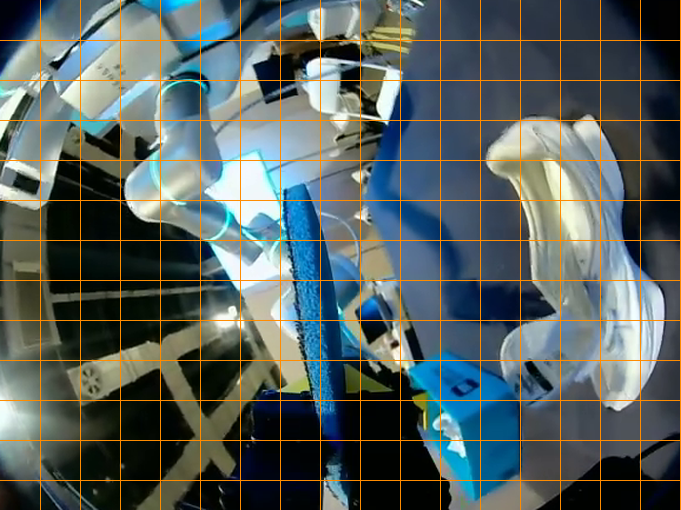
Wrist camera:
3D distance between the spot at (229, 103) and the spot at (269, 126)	0.7 m
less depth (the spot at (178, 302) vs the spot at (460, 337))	the spot at (460, 337)
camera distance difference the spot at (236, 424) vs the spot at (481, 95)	4.0 m
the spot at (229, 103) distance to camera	2.2 m
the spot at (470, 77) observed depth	0.2 m
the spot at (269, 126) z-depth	2.2 m
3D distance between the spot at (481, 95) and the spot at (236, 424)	6.1 m
